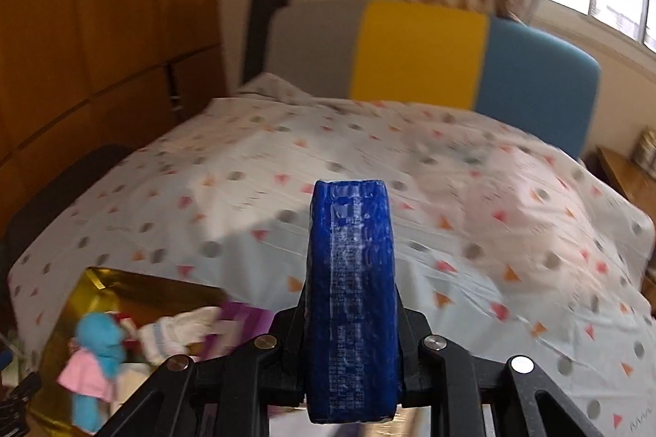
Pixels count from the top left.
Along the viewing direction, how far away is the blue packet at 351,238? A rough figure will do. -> approximately 3 inches
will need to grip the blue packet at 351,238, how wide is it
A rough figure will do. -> approximately 1 inch
